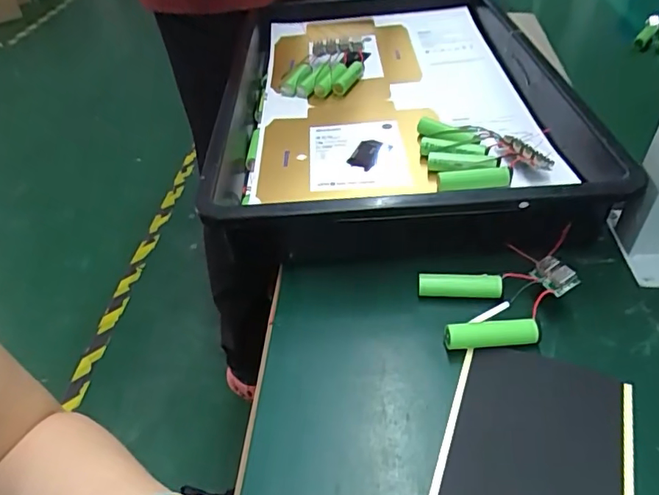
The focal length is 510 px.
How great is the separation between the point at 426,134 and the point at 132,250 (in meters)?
1.42

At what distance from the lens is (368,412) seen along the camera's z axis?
34.5 cm

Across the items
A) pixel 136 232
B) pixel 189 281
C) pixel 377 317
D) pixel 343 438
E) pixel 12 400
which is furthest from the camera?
pixel 136 232

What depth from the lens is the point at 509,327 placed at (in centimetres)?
37.4

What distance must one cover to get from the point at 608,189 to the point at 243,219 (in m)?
0.28

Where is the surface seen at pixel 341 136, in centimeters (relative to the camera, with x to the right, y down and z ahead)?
(1.4, -12.3, 56.8)

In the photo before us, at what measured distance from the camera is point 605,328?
381 millimetres

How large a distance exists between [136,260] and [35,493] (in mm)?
1484

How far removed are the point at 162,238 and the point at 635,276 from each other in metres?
1.56

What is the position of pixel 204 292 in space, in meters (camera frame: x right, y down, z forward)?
(-0.375, 0.133, 1.527)

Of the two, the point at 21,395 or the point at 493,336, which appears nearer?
the point at 21,395

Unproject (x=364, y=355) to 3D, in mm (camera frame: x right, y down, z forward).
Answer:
(27, 83, 393)

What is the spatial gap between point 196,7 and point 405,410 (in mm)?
662

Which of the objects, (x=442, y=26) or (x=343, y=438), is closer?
(x=343, y=438)

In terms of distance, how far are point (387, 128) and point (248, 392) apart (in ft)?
2.81

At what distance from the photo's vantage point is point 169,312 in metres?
1.54

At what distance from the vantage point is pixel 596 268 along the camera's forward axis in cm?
42.5

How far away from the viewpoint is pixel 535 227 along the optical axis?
415mm

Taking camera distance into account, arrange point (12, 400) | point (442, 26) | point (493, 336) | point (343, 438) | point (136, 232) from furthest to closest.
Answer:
1. point (136, 232)
2. point (442, 26)
3. point (493, 336)
4. point (343, 438)
5. point (12, 400)

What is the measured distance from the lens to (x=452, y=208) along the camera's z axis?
39.4 cm

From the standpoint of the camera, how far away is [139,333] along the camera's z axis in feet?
5.10

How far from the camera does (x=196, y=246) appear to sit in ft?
5.50

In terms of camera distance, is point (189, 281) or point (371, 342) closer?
point (371, 342)
